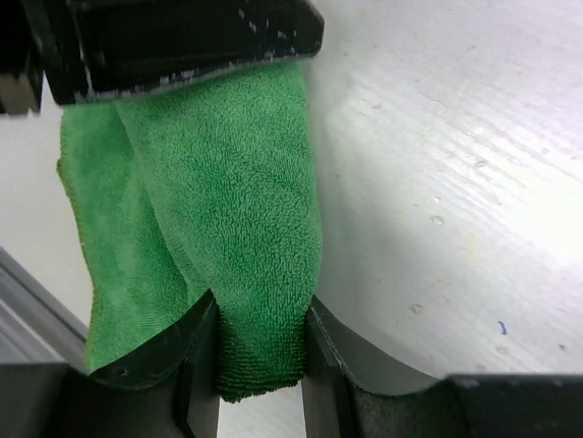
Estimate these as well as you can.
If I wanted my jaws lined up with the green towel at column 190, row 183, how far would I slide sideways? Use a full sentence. Laterally, the green towel at column 190, row 183 lies away from the gripper tips by 23 millimeters to the left.
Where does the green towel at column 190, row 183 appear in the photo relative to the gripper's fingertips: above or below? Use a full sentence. The green towel at column 190, row 183 appears above the gripper's fingertips in the photo.
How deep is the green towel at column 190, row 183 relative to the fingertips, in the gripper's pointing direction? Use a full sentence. In the gripper's forward direction, the gap from the tips to the green towel at column 190, row 183 measures 19 millimeters.
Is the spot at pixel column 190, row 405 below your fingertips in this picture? Yes.
